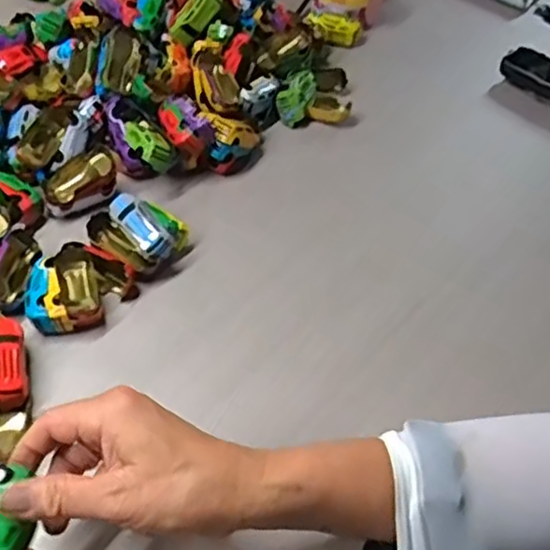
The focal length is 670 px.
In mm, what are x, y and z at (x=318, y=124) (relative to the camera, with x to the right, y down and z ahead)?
(44, -153, 697)

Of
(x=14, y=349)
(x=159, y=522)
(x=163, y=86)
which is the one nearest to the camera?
(x=159, y=522)

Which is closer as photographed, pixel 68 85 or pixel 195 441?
pixel 195 441

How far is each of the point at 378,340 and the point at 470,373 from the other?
77 mm

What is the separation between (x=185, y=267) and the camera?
1.841 ft

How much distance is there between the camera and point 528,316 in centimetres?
56.2

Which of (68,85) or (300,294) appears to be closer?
(300,294)

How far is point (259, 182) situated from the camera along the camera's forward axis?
654 millimetres

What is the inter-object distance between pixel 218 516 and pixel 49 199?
0.353m

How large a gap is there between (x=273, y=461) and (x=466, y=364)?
0.825ft

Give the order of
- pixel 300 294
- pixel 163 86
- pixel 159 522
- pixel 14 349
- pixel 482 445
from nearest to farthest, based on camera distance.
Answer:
1. pixel 159 522
2. pixel 482 445
3. pixel 14 349
4. pixel 300 294
5. pixel 163 86

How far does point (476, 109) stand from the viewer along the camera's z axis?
2.328 feet

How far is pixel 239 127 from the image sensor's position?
625 millimetres

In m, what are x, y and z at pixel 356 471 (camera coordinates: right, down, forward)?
(0.042, 0.101, 0.342)

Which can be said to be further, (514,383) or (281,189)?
(281,189)

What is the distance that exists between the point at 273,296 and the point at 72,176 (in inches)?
8.12

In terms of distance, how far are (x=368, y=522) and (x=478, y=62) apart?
0.561m

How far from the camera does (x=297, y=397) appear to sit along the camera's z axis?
1.596 ft

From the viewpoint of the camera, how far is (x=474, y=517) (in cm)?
35.3

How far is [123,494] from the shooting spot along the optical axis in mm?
314

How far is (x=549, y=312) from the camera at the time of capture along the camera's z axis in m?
0.571

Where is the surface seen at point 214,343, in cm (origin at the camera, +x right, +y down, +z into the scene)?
(-4.6, 5.2, 50.6)

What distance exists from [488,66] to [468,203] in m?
0.177
